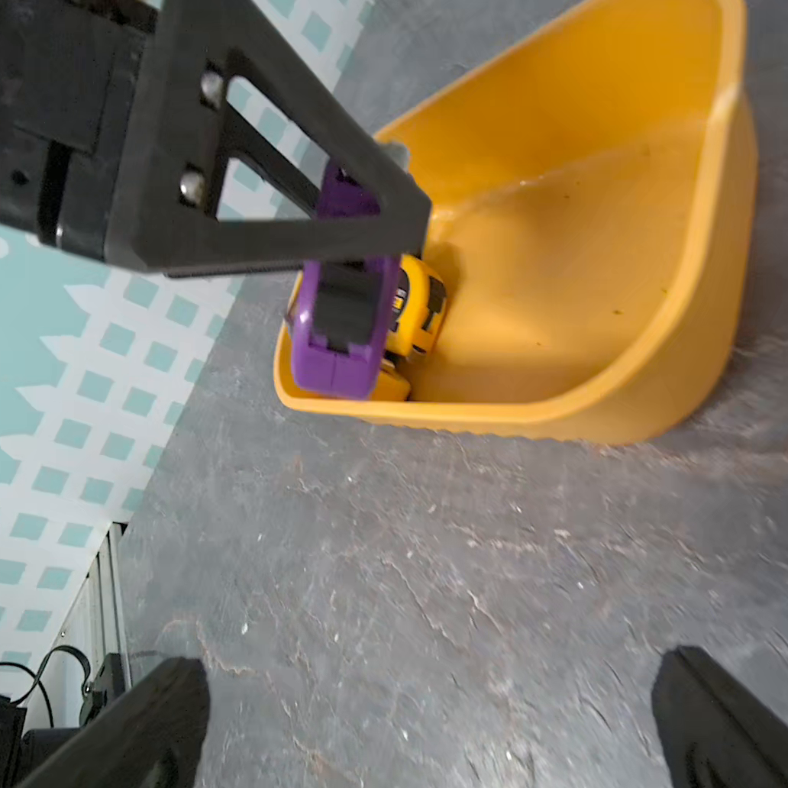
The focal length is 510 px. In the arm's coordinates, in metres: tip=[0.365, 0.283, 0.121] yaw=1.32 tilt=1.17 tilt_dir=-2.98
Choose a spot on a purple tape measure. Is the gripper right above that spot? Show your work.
Purple tape measure: pixel (339, 332)
Going straight down, the gripper lands at: (670, 715)
Gap right in the image ≈ -0.041 m
Gap up in the image ≈ 0.101 m
Image right, in the arm's axes = (cos(yaw), sin(yaw)) = (cos(1.32), sin(1.32)) = (0.248, 0.969)
Image up, in the arm's axes = (-sin(yaw), cos(yaw)) = (-0.969, 0.248)
Move = gap right × image right + gap up × image up = -0.041 × (0.248, 0.969) + 0.101 × (-0.969, 0.248) = (-0.108, -0.015) m
Target = tip + move = (0.365, 0.283) + (-0.108, -0.015) = (0.257, 0.268) m
Distance to move = √((-0.108)² + (-0.015)²) = 0.109 m
Lined up (within 0.02 m)? 0.109 ≥ 0.02, so no
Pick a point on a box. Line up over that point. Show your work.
Box: pixel (621, 279)
Going straight down, the gripper lands at: (670, 715)
Gap right in the image ≈ 0.018 m, ignoring height (the point only appears left of the landing spot because of the viewpoint)
Gap up in the image ≈ 0.158 m
Image right, in the arm's axes = (cos(yaw), sin(yaw)) = (cos(1.32), sin(1.32)) = (0.248, 0.969)
Image up, in the arm's axes = (-sin(yaw), cos(yaw)) = (-0.969, 0.248)
Move = gap right × image right + gap up × image up = 0.018 × (0.248, 0.969) + 0.158 × (-0.969, 0.248) = (-0.149, 0.057) m
Target = tip + move = (0.365, 0.283) + (-0.149, 0.057) = (0.216, 0.340) m
Distance to move = √((-0.149)² + 0.057²) = 0.160 m
Lined up before the move (within 0.02 m)? 0.160 ≥ 0.02, so no
